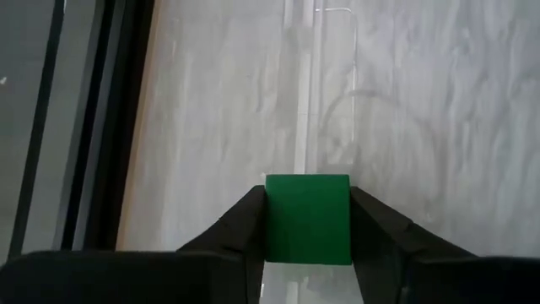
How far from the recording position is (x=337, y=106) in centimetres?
12.7

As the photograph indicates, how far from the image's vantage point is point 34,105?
0.168 metres

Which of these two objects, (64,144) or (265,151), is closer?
(265,151)

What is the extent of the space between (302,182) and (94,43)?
140mm

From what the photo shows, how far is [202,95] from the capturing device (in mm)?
144

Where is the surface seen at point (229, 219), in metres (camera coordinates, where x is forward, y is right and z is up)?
(0.076, -0.012, -0.018)

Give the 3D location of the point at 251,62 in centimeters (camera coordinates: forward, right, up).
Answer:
(14.0, -1.1, 4.8)

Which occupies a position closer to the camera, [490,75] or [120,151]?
[490,75]

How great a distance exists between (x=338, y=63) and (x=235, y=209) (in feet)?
0.285

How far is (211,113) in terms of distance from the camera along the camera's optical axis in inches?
5.59

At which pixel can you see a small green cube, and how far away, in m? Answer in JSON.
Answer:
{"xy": [307, 217], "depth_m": 0.094}

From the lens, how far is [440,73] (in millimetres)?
119

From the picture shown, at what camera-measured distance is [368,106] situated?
124 mm

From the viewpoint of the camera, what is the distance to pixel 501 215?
0.107 meters

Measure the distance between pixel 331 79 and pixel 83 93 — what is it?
5.15 inches

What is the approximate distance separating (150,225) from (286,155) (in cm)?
8.0

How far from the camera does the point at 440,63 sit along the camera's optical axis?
0.119m

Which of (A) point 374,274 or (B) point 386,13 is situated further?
(B) point 386,13
